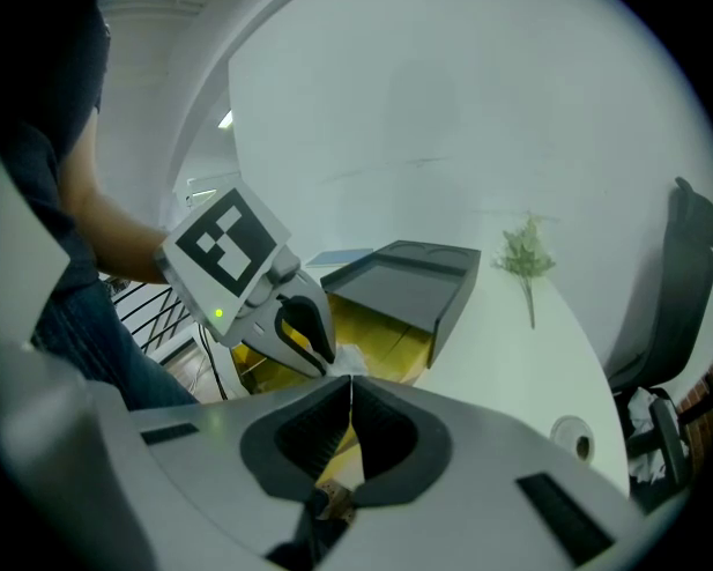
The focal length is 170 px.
Is the spot at column 414, row 178 in excess of 30 cm from the lens? True or false?
true
Is the spot at column 463, row 293 in excess of 20 cm from the lens? True or false?
true
Is the spot at column 366, row 143 in excess of 30 cm from the lens? True or false?
true
Is the spot at column 430, row 297 in excess of 55 cm from the lens? True or false?
false
Is the spot at column 372, row 164 in excess of 20 cm from the lens? True or false?
true
Is the spot at column 474, row 232 in excess of 20 cm from the lens? True or false?
true
